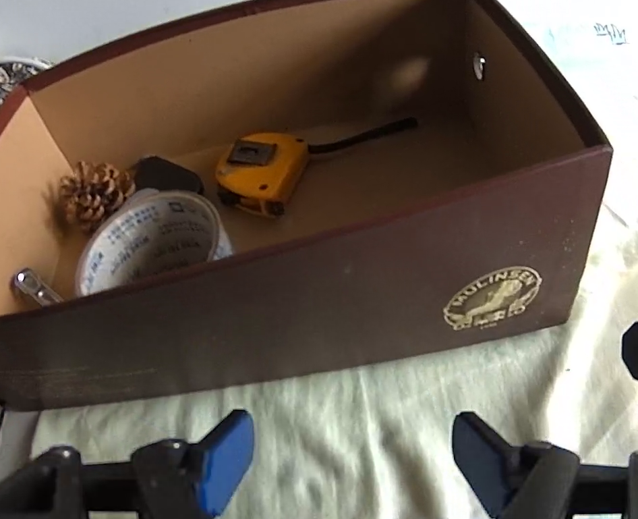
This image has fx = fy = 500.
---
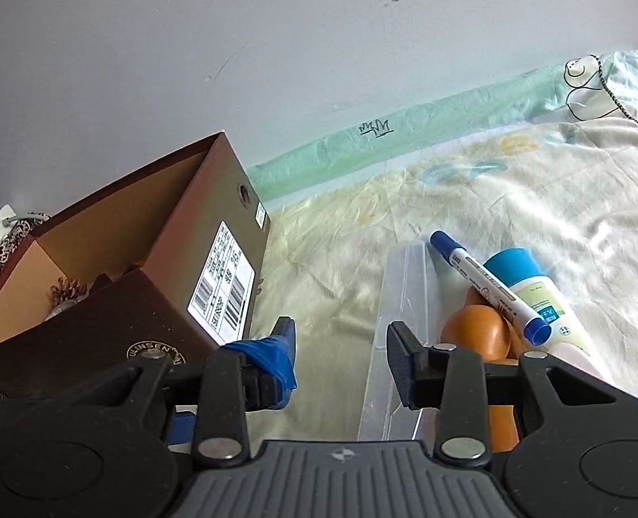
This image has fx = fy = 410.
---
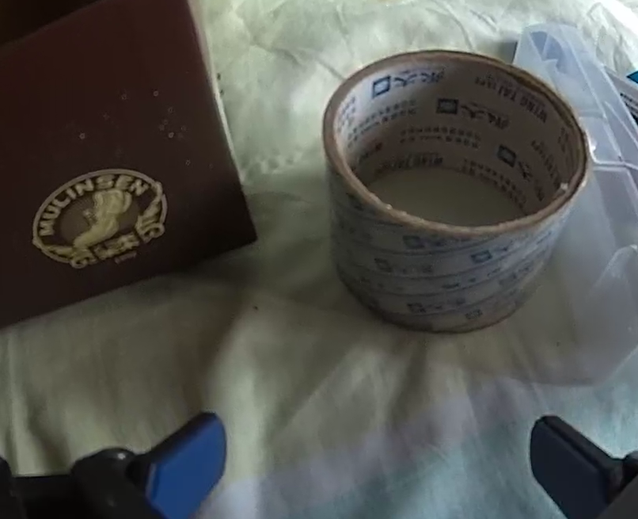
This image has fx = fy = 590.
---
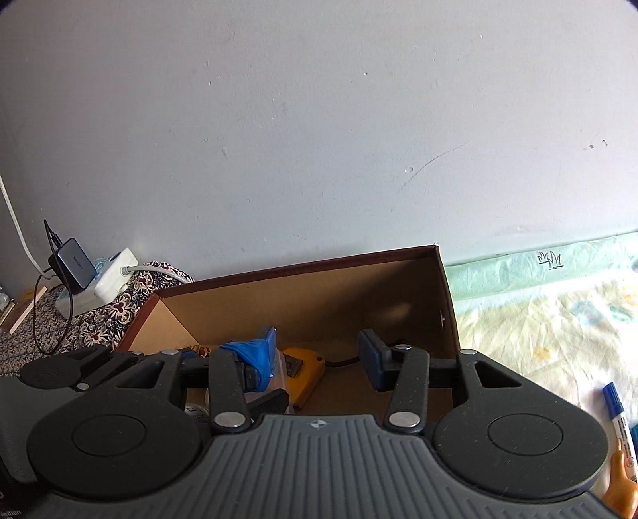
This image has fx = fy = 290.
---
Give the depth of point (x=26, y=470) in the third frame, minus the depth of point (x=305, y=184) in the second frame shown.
-25.6 cm.
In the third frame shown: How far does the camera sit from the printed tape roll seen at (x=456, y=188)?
About 23.3 cm.
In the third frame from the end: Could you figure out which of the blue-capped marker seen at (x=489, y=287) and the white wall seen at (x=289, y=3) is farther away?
The white wall.
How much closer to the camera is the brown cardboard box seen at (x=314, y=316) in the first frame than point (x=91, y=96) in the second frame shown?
22.3 cm.
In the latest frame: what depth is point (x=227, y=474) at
About 4.1 cm.
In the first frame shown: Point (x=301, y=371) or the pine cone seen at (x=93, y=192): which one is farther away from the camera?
The pine cone seen at (x=93, y=192).
